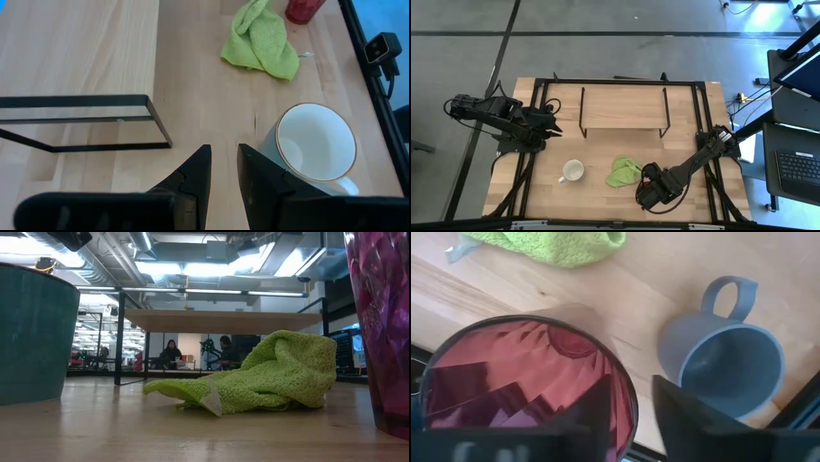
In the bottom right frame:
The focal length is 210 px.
<question>Should the end effector go left or right so it's aligned with the grey-blue mug at (730, 359)?</question>
<answer>Right.</answer>
